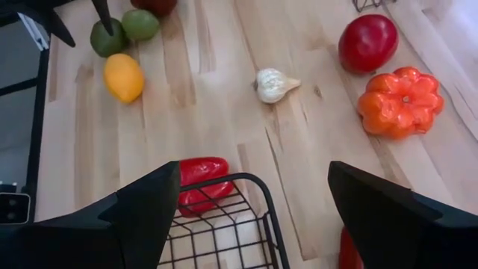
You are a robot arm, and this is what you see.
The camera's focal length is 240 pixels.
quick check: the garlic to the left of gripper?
no
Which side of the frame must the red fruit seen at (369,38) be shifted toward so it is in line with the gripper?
left
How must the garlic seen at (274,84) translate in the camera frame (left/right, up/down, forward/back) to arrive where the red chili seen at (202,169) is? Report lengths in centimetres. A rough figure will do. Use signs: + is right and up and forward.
[-9, -10, -4]
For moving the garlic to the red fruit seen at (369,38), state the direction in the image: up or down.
up
